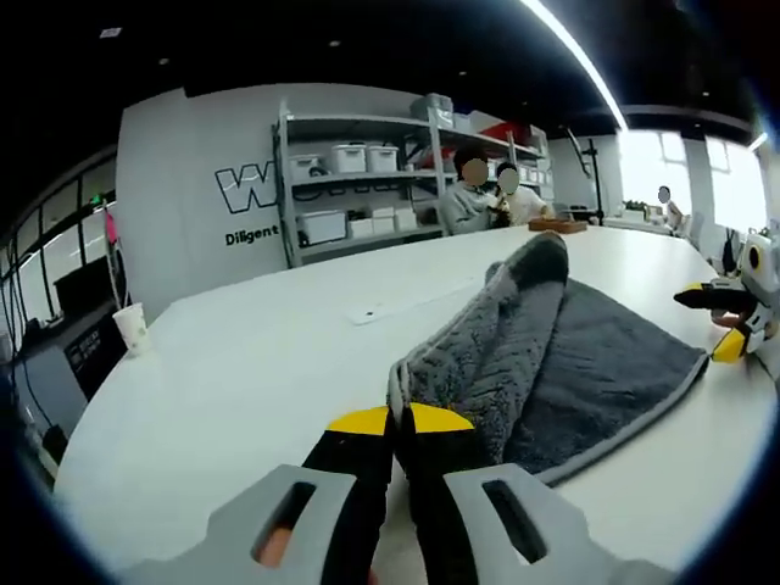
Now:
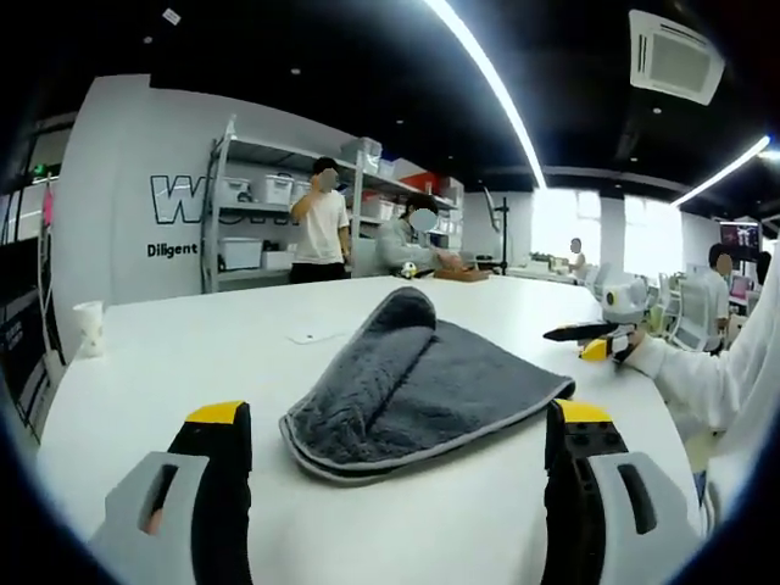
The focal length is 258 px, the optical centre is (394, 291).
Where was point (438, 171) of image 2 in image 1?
[515, 120]
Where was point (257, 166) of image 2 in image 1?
[325, 139]
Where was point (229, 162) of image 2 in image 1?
[294, 141]
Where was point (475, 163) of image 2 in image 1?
[552, 108]
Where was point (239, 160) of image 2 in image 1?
[305, 137]
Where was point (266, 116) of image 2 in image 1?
[321, 92]
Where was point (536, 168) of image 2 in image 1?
[615, 109]
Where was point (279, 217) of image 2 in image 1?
[359, 185]
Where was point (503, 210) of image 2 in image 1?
[591, 153]
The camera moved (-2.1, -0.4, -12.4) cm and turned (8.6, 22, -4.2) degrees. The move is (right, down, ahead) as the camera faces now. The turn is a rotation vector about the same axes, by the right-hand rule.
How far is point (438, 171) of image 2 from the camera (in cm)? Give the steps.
Match in image 1: (515, 120)
Lens distortion: too large to triangulate
Depth by eye ≈ 515.5 cm
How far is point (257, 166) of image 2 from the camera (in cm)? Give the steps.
Match in image 1: (325, 139)
Lens distortion: too large to triangulate
Depth by eye ≈ 226.2 cm
